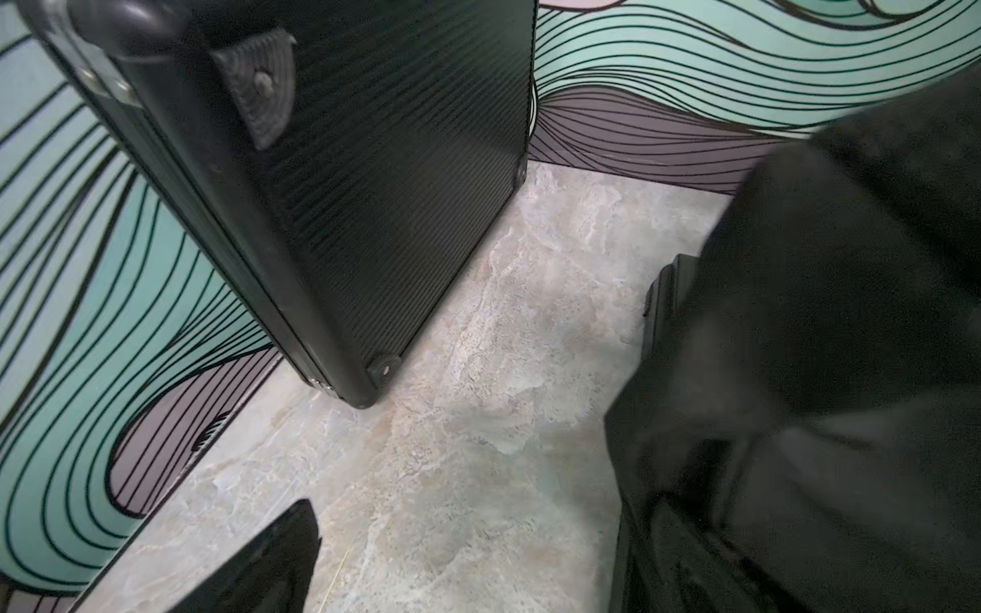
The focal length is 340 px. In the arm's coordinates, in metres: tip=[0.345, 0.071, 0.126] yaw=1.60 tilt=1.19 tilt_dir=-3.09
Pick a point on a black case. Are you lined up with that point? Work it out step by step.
Black case: at (322, 128)
Going straight down, the gripper lands at: (494, 570)
Offset right in the image ≈ -0.060 m
Offset up in the image ≈ 0.110 m
Image right, in the arm's axes = (cos(yaw), sin(yaw)) = (cos(1.60), sin(1.60)) = (-0.029, 1.000)
Image up, in the arm's axes = (-sin(yaw), cos(yaw)) = (-1.000, -0.029)
Move = offset right * image right + offset up * image up = -0.060 * (-0.029, 1.000) + 0.110 * (-1.000, -0.029) = (-0.108, -0.063) m
Goal = tip + move = (0.345, 0.071) + (-0.108, -0.063) = (0.237, 0.008) m
Length of the move = sqrt((-0.108)^2 + (-0.063)^2) = 0.125 m
Lined up (within 0.02 m)? 0.125 >= 0.02, so no
